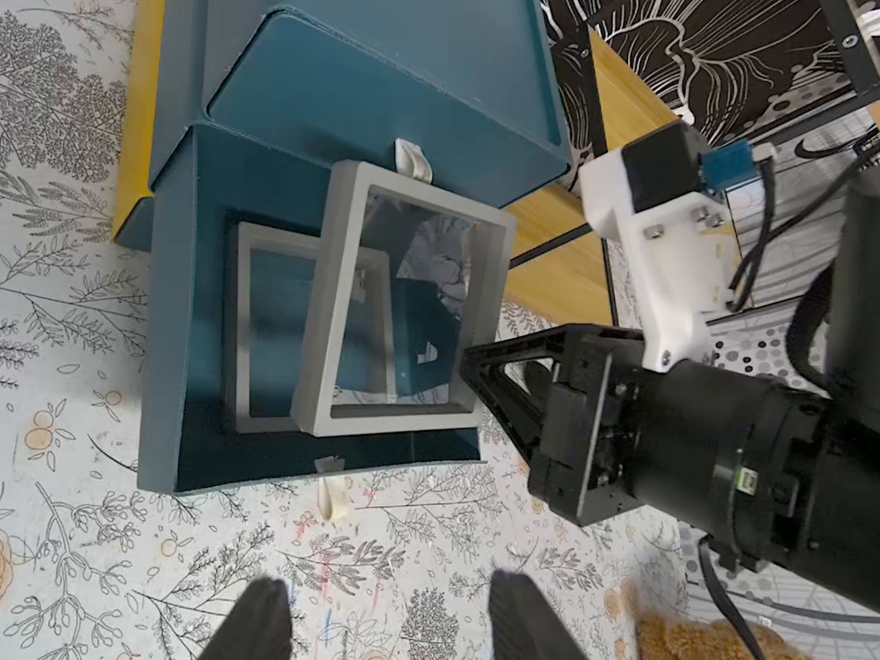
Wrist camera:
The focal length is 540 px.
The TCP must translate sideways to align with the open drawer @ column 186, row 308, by 9 centimeters to the left.
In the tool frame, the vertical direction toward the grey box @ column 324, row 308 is down.
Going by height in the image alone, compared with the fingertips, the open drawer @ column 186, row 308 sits higher.
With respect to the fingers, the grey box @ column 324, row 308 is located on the left.
